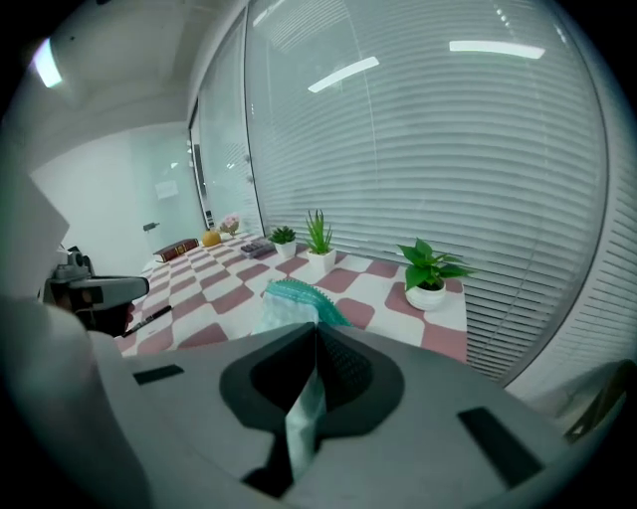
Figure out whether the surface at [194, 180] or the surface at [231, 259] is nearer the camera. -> The surface at [231, 259]
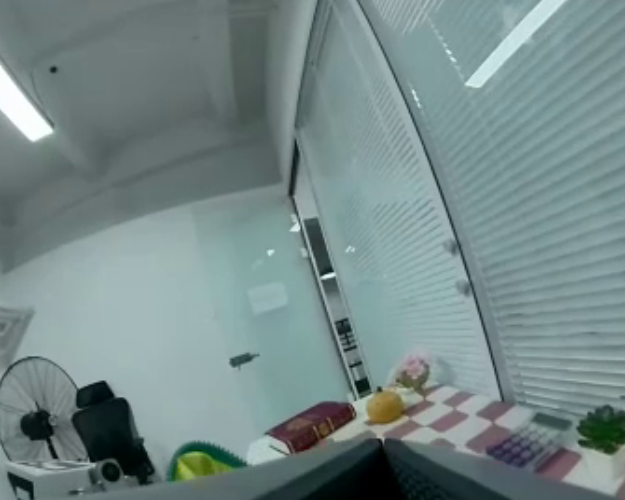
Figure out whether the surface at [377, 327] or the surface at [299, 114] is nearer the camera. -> The surface at [377, 327]
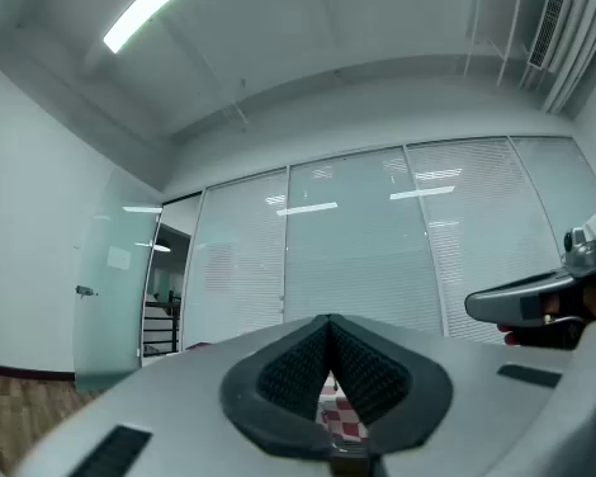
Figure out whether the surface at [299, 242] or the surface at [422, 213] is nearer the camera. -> The surface at [422, 213]
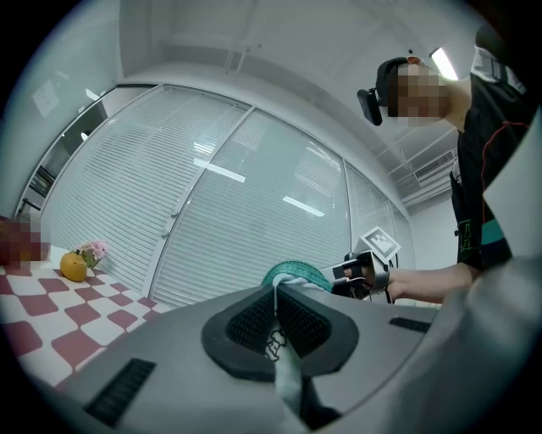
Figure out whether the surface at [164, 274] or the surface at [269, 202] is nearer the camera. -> The surface at [164, 274]
